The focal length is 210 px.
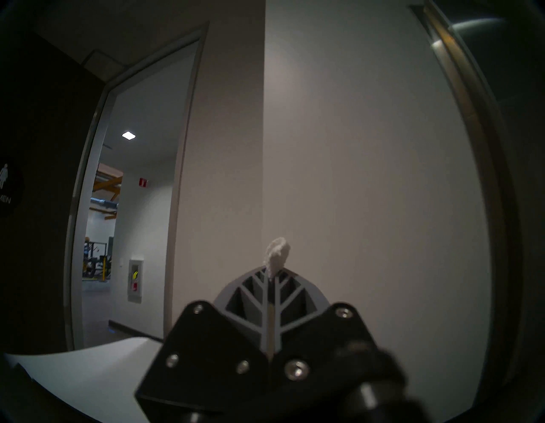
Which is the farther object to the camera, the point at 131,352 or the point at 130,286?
the point at 130,286

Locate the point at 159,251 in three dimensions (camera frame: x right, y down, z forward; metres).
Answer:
(-1.631, 0.567, 2.880)

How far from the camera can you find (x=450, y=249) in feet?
0.764

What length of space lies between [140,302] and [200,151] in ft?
10.142

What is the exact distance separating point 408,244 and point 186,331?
0.281 m

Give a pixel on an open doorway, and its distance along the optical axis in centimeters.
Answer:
[118,206], 347.8 centimeters

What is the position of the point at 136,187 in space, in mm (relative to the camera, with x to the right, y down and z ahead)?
(-2334, -439, 3355)

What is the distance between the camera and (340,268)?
0.285 metres

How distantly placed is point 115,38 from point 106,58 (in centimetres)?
17.7

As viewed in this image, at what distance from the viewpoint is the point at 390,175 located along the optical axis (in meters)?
0.281

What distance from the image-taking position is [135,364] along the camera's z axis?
392 mm

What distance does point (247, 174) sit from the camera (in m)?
0.699

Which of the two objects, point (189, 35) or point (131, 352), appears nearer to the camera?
point (131, 352)

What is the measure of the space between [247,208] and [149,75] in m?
1.267

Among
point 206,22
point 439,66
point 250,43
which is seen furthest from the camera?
point 206,22

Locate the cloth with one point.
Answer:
(276, 255)

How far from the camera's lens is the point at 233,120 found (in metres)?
0.771

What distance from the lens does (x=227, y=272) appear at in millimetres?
656

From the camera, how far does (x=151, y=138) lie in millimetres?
2526
